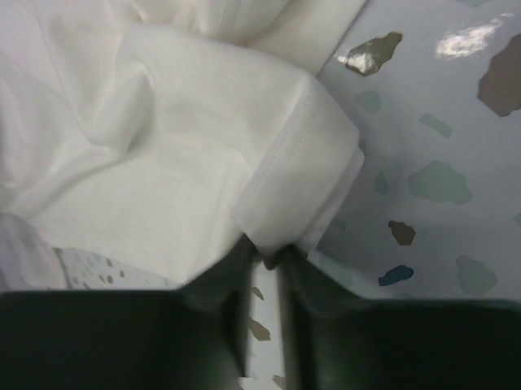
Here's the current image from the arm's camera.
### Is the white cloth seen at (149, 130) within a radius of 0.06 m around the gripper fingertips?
No.

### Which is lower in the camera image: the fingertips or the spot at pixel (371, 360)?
The spot at pixel (371, 360).

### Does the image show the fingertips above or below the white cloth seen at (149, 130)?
Below.

